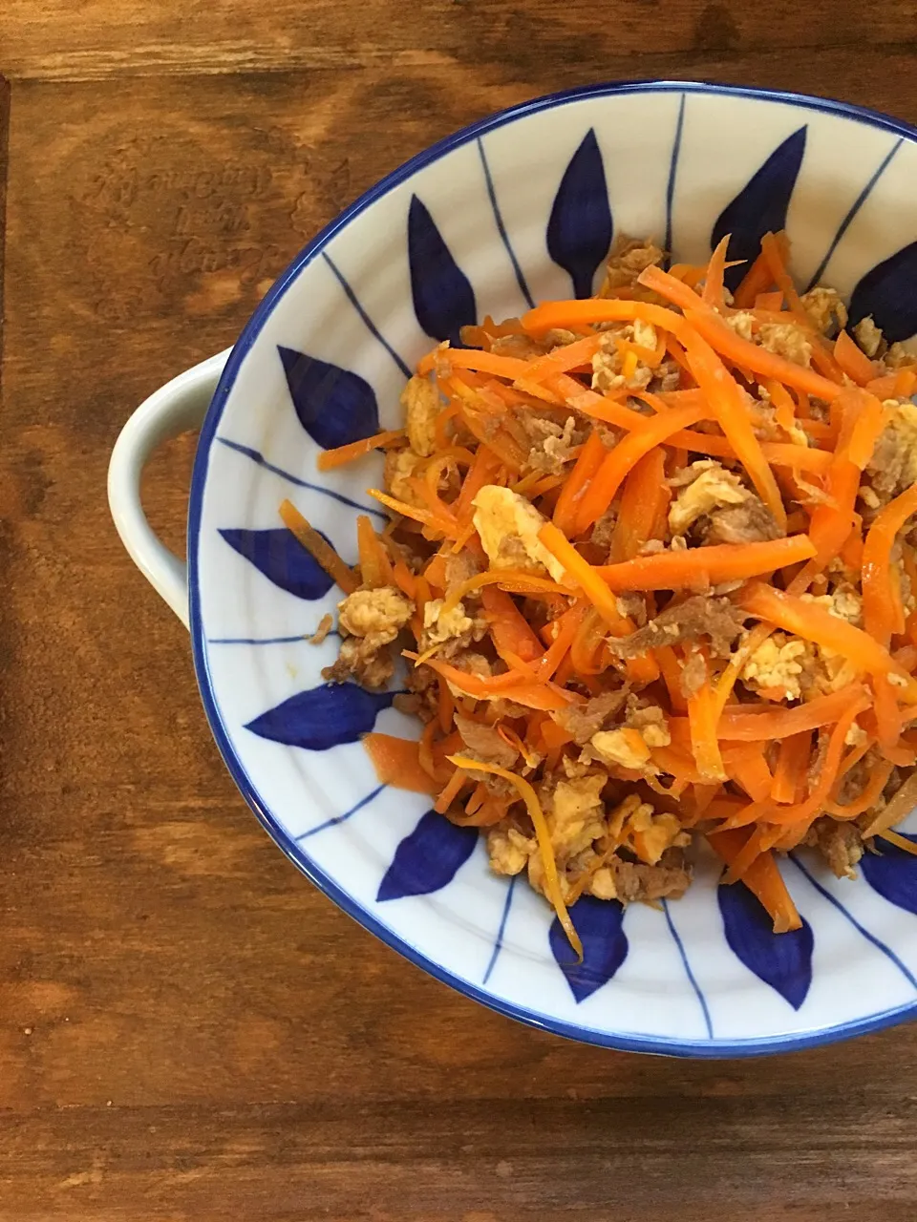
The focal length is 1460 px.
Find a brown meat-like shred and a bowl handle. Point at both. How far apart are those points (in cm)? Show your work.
Brown meat-like shred: pixel (686, 627), depth ≈ 29.1 cm
Bowl handle: pixel (134, 459), depth ≈ 29.7 cm
Difference in the image plane ≈ 11.7 cm
Depth difference = 29.7 - 29.1 = 0.6 cm
Distance = sqrt(difference in the image plane^2 + depth difference^2) = sqrt(11.7^2 + 0.6^2) = 11.7 cm
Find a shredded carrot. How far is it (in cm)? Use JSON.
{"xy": [703, 565], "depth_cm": 28.8}
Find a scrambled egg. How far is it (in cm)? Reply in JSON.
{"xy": [803, 655], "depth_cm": 29.5}
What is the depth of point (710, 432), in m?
0.300
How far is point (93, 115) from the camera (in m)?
0.380
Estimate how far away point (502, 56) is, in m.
0.376
